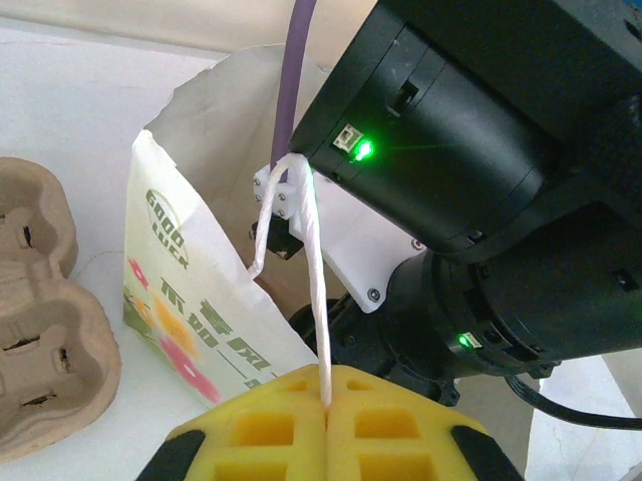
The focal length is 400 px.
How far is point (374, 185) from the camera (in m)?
0.10
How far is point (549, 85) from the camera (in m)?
0.07
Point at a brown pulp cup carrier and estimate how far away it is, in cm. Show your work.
Location: (58, 348)
Endpoints: (60, 185), (60, 439)
Span in the image = 439 - 185 = 254 px
Physical span ≈ 18.5 cm
Distance = focal length * physical span / span in the image = 400 * 18.5 / 254 = 29.1 cm
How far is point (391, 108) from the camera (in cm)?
8.2
